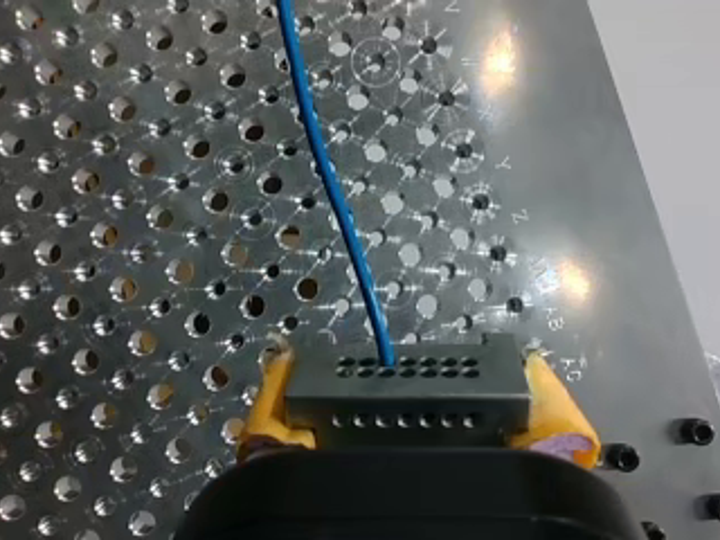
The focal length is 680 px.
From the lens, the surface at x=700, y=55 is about 26.6 centimetres away.
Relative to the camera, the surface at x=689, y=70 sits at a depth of 26.5 centimetres.
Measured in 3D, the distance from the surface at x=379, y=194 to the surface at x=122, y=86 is 9.7 centimetres.
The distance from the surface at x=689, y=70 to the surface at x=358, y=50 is 13.2 centimetres.
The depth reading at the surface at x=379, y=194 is 24.5 centimetres.
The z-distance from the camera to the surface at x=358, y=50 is 24.7 centimetres.
